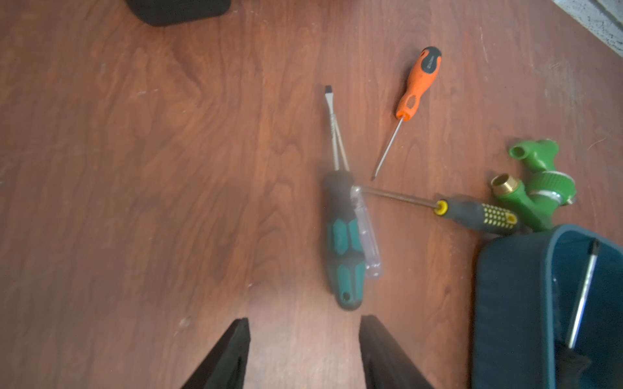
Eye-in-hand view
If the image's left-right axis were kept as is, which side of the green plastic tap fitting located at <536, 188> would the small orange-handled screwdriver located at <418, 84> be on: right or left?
left
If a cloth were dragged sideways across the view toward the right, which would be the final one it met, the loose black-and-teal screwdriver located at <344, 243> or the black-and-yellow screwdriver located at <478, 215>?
the black-and-yellow screwdriver
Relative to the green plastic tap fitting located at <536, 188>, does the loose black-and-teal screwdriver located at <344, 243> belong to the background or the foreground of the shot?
the foreground
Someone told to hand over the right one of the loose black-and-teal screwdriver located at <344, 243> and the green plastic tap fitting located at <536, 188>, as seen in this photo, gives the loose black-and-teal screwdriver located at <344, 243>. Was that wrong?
yes
